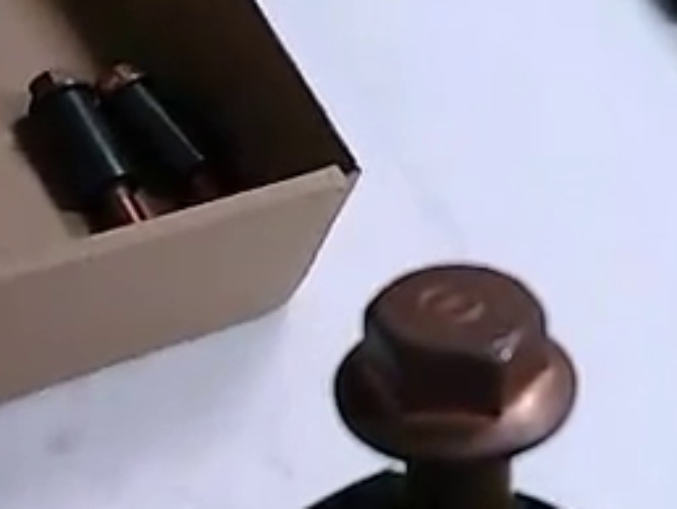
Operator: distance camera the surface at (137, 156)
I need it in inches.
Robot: approximately 15.1 in
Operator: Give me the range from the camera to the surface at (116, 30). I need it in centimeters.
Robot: approximately 42.4 cm
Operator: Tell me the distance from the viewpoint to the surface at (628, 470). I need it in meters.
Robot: approximately 0.383 m
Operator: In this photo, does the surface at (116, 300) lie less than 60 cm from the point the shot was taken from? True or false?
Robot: true
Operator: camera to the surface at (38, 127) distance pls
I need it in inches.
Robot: approximately 15.1 in
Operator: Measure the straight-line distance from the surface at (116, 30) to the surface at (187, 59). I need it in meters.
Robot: approximately 0.038 m
